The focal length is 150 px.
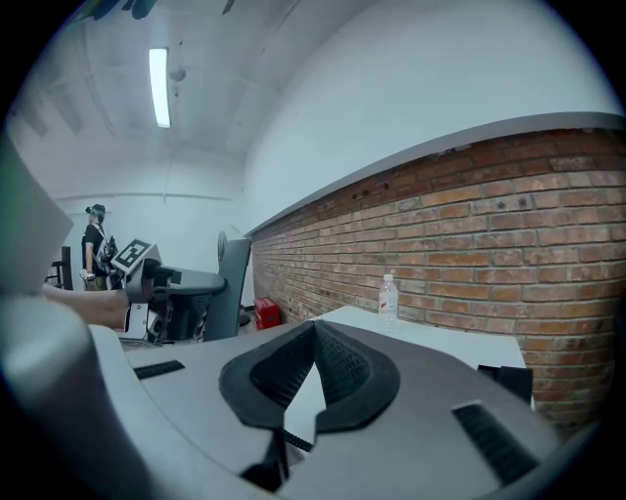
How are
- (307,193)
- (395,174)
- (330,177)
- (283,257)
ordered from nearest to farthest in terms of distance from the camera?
(395,174) → (330,177) → (307,193) → (283,257)

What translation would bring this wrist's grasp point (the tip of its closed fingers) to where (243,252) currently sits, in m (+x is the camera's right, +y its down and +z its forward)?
(-0.116, -0.047, 0.135)

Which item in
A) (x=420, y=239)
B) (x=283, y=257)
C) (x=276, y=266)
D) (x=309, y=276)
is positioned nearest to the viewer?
(x=420, y=239)

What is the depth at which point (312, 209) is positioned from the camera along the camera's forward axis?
112.4cm

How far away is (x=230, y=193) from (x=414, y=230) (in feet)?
10.369

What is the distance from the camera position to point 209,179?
2.391 metres

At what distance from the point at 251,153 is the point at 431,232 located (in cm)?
302.0

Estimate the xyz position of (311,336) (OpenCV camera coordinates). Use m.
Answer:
(-0.002, 0.063, 0.097)

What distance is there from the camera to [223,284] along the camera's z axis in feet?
0.633

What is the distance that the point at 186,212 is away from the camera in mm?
2161

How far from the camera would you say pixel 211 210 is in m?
2.443

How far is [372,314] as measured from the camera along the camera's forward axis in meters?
0.680

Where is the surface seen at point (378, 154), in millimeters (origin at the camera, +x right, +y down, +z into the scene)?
(262, -389, 519)

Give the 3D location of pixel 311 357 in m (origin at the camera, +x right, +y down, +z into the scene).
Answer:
(-0.002, 0.082, 0.097)

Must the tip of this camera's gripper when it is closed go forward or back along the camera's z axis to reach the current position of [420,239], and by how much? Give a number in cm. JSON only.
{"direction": "forward", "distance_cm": 42.5}

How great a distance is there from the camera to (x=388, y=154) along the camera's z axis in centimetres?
48.2

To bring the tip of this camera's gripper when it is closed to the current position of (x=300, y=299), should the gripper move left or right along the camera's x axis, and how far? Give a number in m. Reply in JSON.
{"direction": "left", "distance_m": 0.112}

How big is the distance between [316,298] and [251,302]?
216.7 cm

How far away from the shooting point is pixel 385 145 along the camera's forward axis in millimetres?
486

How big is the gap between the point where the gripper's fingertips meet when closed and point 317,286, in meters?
1.008

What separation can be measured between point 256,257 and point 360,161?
227.8 centimetres

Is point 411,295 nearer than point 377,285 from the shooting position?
Yes

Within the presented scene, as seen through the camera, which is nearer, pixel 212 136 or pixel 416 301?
pixel 416 301

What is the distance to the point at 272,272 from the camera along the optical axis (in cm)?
183.9

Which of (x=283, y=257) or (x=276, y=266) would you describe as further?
(x=276, y=266)

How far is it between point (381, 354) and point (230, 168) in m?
3.583

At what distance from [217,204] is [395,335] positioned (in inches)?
126.51
